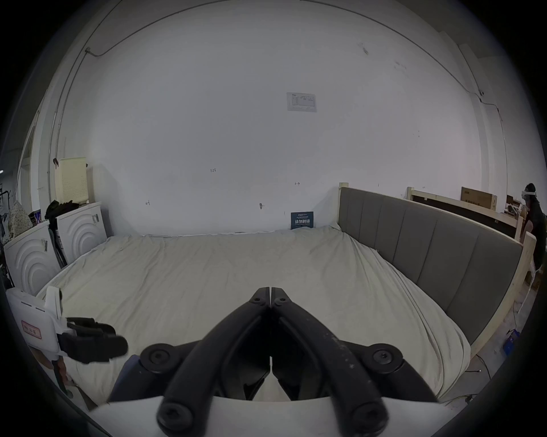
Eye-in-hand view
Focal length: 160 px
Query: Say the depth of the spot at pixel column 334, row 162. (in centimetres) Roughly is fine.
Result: approx. 114 centimetres
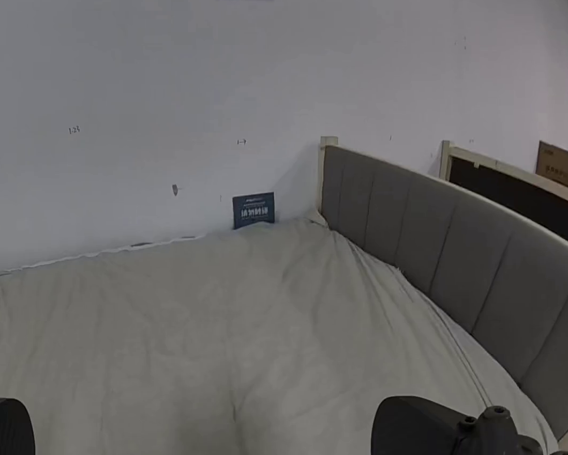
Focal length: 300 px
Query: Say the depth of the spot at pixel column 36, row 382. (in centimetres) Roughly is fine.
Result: approx. 41 centimetres
